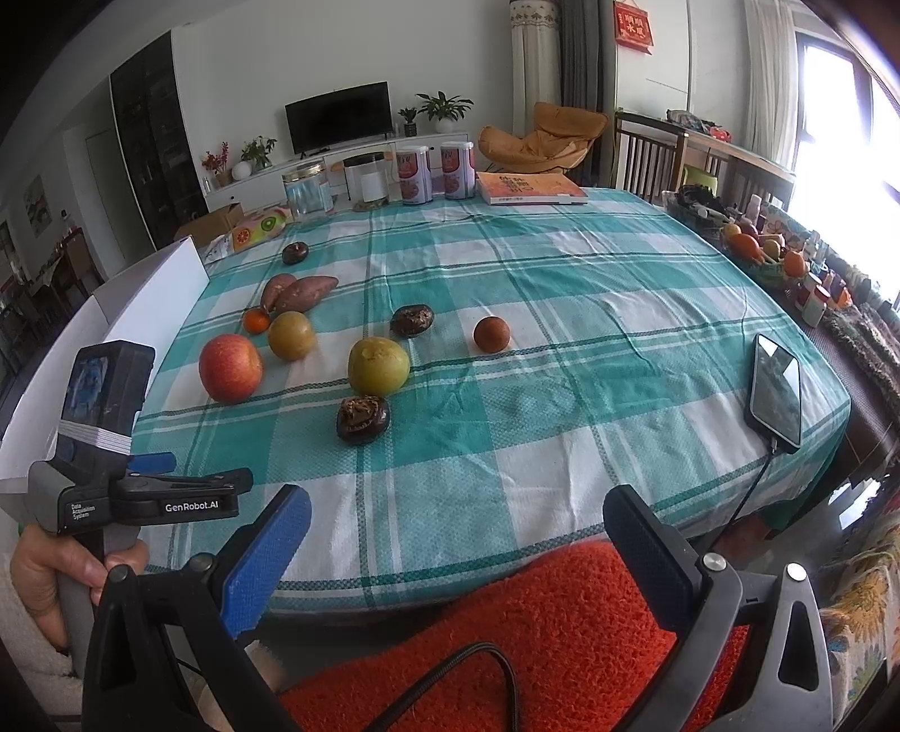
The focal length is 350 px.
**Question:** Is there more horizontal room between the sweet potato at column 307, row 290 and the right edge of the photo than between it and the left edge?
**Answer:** yes

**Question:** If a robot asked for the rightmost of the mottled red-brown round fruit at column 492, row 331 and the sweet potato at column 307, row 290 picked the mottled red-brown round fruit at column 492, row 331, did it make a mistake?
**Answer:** no

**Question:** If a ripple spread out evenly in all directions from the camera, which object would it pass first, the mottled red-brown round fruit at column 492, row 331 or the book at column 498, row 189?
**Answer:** the mottled red-brown round fruit

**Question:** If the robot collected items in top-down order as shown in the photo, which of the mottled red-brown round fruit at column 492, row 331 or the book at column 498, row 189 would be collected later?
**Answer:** the mottled red-brown round fruit

